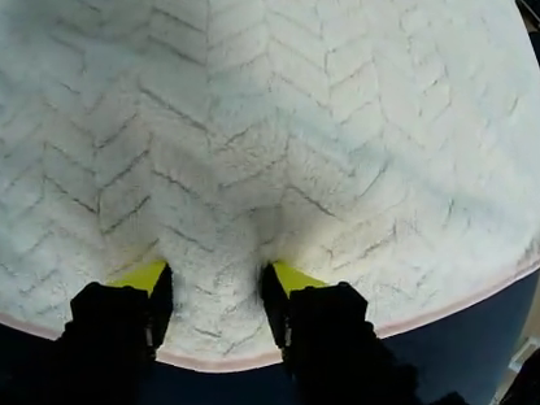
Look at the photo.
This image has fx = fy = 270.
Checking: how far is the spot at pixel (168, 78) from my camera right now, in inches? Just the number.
3.9
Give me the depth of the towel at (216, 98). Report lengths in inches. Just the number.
4.1
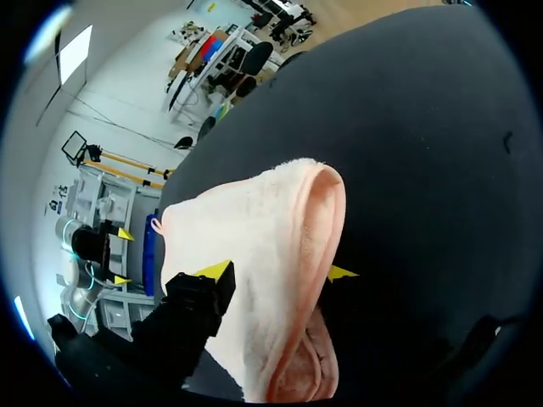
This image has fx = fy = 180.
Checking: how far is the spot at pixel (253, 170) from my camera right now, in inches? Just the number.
8.0
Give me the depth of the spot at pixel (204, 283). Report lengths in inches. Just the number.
2.8
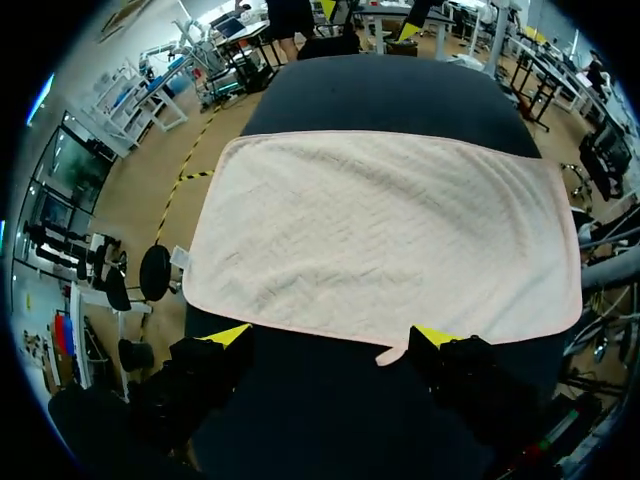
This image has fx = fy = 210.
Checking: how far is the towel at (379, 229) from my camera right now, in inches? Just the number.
10.9
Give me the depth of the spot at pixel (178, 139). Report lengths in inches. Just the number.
66.9
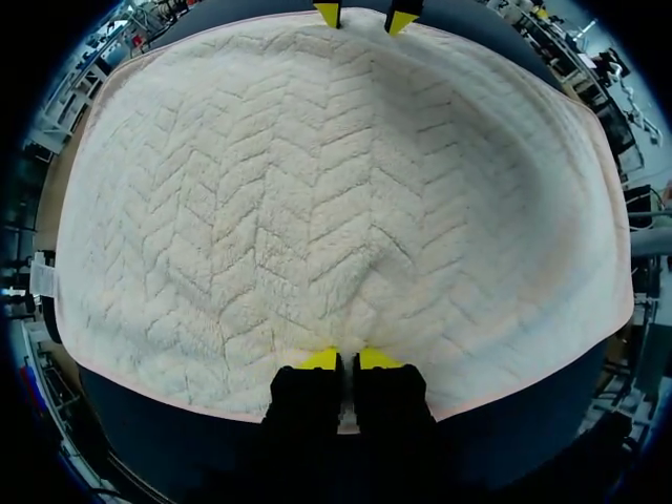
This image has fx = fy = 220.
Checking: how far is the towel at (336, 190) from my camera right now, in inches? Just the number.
3.9
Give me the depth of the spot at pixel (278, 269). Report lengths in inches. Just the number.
3.7
